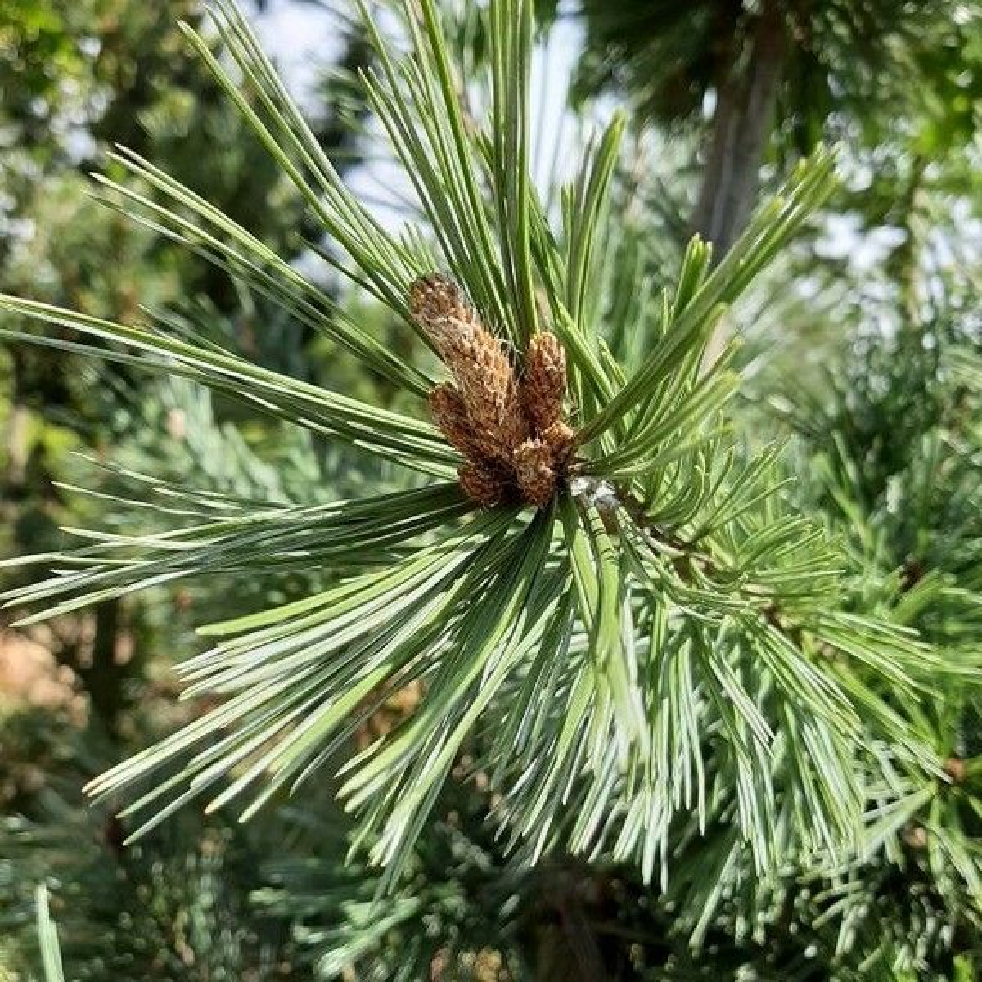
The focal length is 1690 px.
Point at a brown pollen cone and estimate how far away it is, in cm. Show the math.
Location: (495, 401)
Edge pixels: (434, 275), (545, 504)
Size in pixels = √((545 − 434)² + (504 − 275)²) = 254 px
Real size ≈ 3.5 cm
Depth = focal length × real size / size in pixels = 1690 × 3.5 / 254 = 23.3 cm
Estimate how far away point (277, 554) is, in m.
0.24
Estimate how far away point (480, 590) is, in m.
0.24
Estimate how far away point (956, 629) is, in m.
0.28
